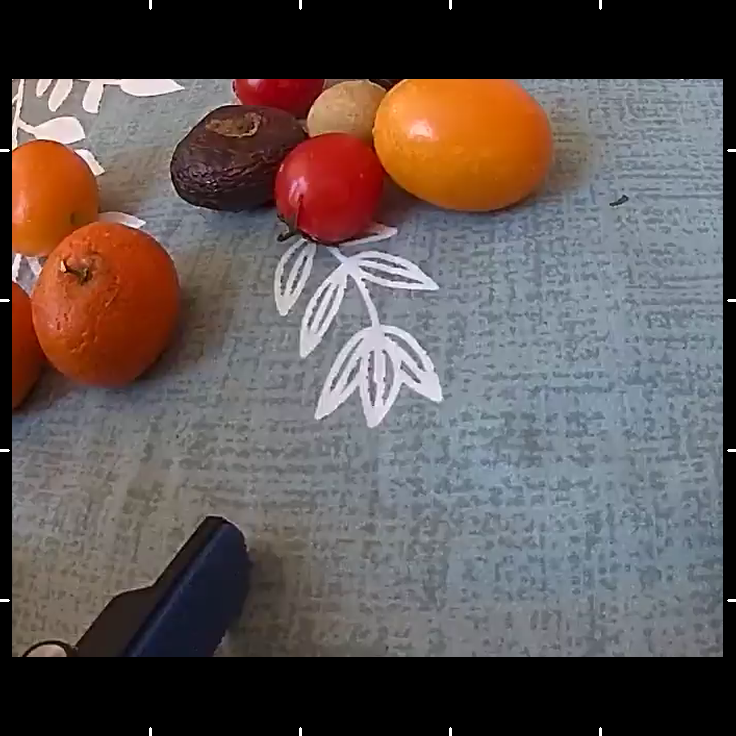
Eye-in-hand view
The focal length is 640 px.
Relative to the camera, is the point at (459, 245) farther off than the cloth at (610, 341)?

Yes.

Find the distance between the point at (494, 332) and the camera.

The depth is 13.6 cm.

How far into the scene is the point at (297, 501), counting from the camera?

12.5 cm, roughly.

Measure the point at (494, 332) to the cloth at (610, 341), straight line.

They're about 2.5 cm apart.

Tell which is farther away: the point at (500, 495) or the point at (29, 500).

The point at (29, 500) is farther.

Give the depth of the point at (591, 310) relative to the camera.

About 13.3 cm from the camera.

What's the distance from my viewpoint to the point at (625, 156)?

I'd say 15.8 cm.

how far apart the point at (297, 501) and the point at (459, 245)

Roughly 7.2 cm in a straight line.

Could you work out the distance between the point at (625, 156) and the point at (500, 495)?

Around 10.3 cm.

